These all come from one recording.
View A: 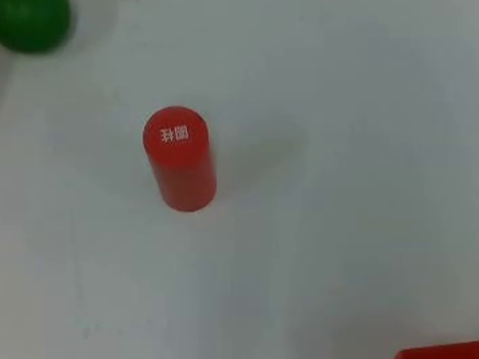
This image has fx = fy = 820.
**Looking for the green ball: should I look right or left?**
left

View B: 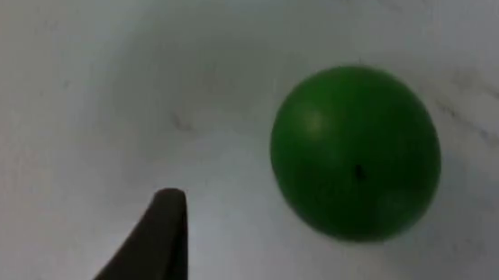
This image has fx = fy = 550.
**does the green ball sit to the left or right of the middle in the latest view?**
right

